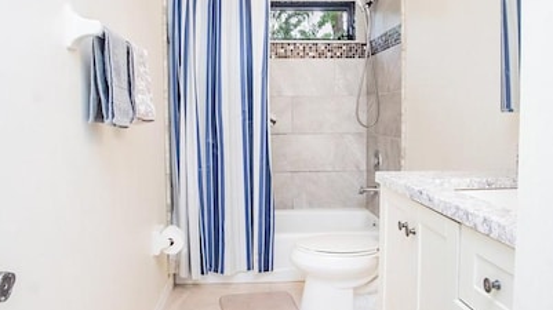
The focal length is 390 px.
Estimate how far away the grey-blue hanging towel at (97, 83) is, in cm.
120.8
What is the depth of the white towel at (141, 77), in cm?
148.9
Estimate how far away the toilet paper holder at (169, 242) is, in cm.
222.2
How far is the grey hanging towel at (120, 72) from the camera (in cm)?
127.2
